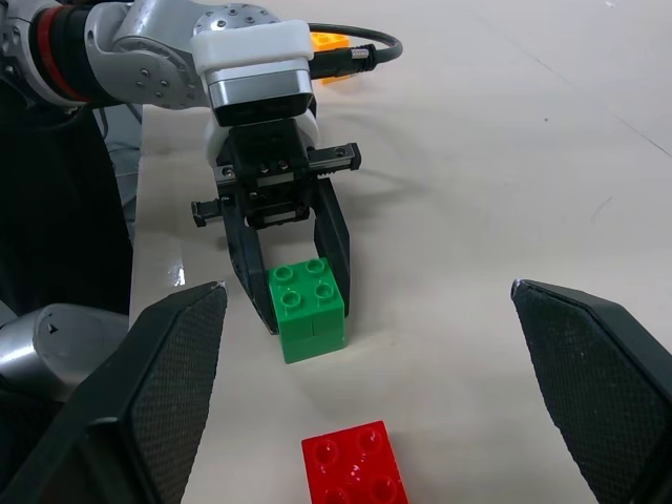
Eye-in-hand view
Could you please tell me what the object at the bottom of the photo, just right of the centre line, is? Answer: A red toy brick
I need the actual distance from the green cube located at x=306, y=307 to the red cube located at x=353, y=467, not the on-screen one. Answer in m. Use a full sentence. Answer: The direct distance between the green cube located at x=306, y=307 and the red cube located at x=353, y=467 works out to 0.067 m.
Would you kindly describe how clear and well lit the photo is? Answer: The photo is brightly lit and mostly in sharp focus.
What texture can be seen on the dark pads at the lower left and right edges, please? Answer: A fine, mesh-like texture
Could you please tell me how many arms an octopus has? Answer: Eight
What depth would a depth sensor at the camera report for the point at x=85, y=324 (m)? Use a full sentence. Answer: The z-distance from the camera to the point at x=85, y=324 is 0.386 m.
